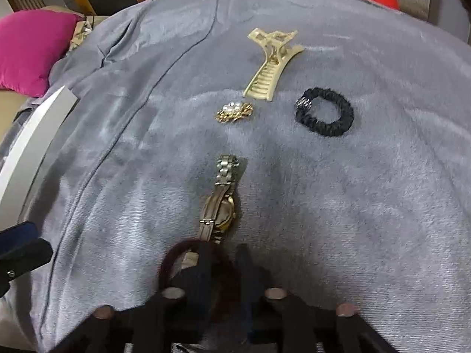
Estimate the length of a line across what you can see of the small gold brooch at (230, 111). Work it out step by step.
Actual span ≈ 3.6 cm
Opposite edges: (215, 117), (252, 105)
Span in the image = sqrt((252 - 215)^2 + (117 - 105)^2) = 39 px
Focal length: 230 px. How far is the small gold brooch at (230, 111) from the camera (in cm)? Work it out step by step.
Distance = focal length * actual span / span in the image = 230 * 3.6 / 39 = 21.2 cm
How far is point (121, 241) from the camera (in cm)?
16.7
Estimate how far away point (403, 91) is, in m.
0.163
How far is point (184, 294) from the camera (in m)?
0.077
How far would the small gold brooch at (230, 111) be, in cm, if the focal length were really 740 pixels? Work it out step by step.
Distance = focal length * actual span / span in the image = 740 * 3.6 / 39 = 68.3 cm
